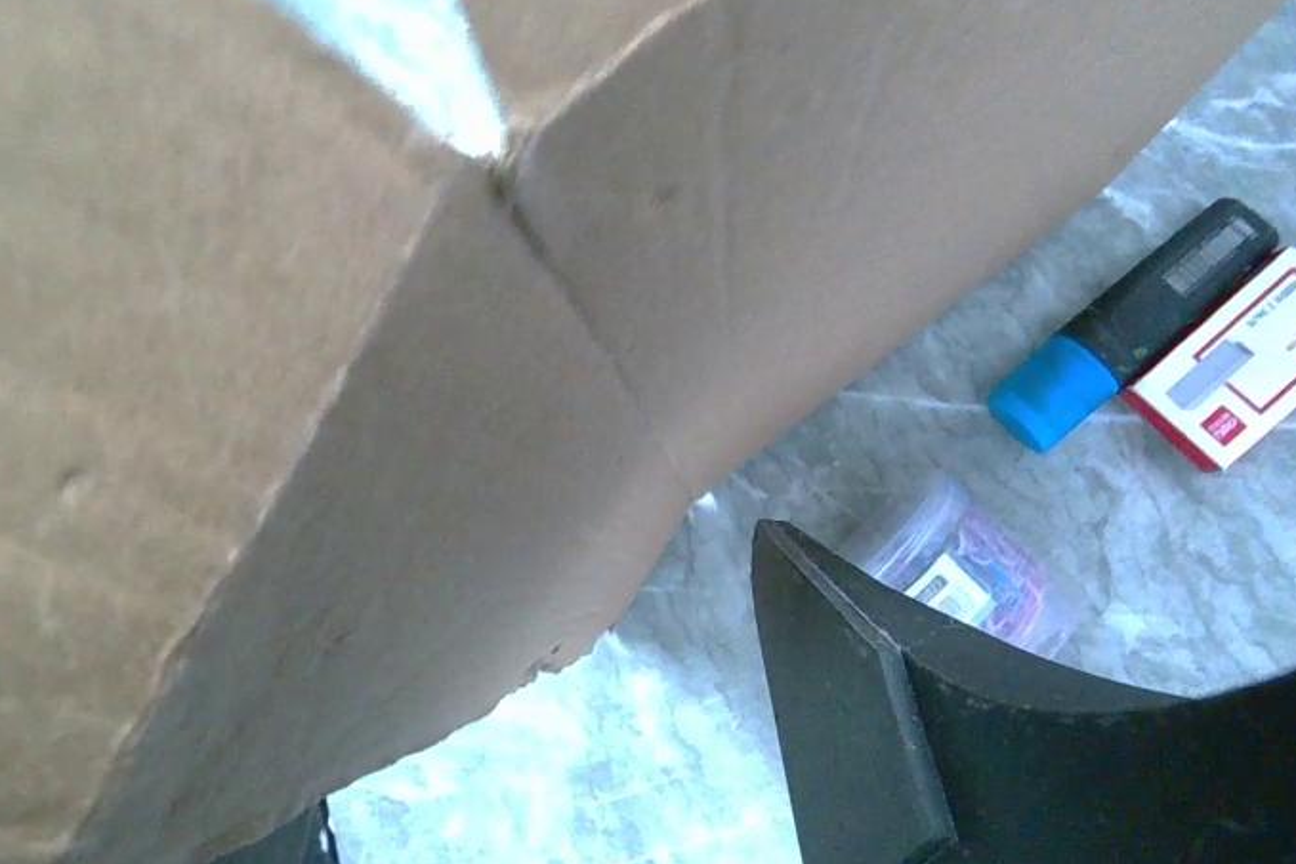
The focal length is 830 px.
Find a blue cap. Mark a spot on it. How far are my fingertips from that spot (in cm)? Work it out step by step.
Where the fingertips would meet: at (559, 541), depth ≈ 14.9 cm
Blue cap: at (1062, 384), depth ≈ 27.3 cm
Forward = object depth - fingertip depth = 27.3 - 14.9 = 12.4 cm
Right of the fingertips ≈ 16.2 cm
Down from the fingertips ≈ -3.6 cm
Total distance = sqrt(forward^2 + right^2 + down^2) = sqrt(12.4^2 + 16.2^2 + (-3.6)^2) = 20.7 cm
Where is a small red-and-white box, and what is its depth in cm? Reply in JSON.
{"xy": [1293, 325], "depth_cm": 26.2}
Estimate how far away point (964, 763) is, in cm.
6.5
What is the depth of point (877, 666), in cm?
8.3
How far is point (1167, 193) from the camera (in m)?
0.289
